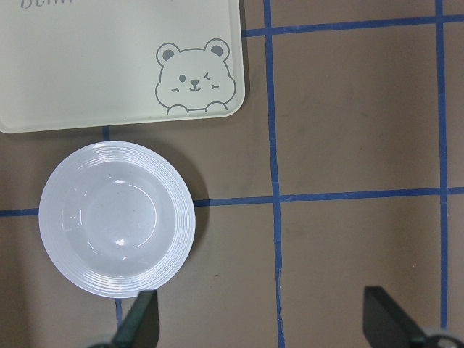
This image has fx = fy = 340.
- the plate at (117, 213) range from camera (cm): 50
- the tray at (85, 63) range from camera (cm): 49
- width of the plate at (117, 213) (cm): 22
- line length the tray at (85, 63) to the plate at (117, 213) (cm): 22
